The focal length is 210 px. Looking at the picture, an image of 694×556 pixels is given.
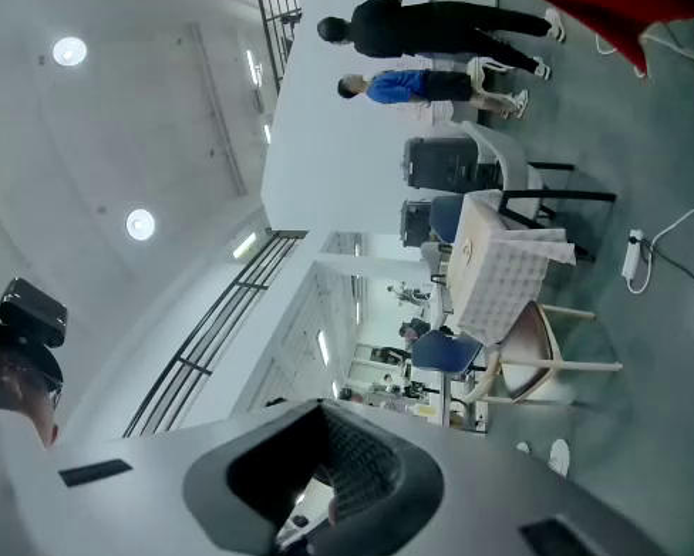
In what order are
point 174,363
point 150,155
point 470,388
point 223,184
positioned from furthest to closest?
1. point 223,184
2. point 150,155
3. point 174,363
4. point 470,388

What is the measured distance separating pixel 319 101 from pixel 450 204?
246.6 cm

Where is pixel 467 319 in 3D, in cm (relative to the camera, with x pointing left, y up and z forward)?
(-70.9, -23.1, 117.9)

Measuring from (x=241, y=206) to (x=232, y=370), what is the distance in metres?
5.005

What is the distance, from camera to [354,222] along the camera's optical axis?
3813 millimetres

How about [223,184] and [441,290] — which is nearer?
[441,290]

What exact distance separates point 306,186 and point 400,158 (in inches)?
63.53

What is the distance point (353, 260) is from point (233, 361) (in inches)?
86.24

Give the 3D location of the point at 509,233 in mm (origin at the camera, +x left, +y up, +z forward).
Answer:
(-725, 204, 850)

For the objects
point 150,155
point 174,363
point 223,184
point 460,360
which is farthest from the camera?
point 223,184

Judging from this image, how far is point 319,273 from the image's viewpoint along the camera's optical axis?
13.691 ft

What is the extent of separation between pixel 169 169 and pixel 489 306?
5.607m

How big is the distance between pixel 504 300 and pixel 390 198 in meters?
2.688

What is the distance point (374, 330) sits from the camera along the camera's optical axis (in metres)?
7.367

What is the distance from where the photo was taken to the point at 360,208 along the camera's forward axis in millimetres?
3609

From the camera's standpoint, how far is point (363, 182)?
3296 mm

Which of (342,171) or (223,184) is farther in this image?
(223,184)

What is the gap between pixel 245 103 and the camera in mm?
5003

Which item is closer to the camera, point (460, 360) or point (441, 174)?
point (460, 360)

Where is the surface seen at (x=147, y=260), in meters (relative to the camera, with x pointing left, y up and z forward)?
(3.812, 0.411, 3.130)

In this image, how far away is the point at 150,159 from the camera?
9.622ft

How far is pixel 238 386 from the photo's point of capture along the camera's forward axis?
1.832 m

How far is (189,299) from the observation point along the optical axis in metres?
3.164
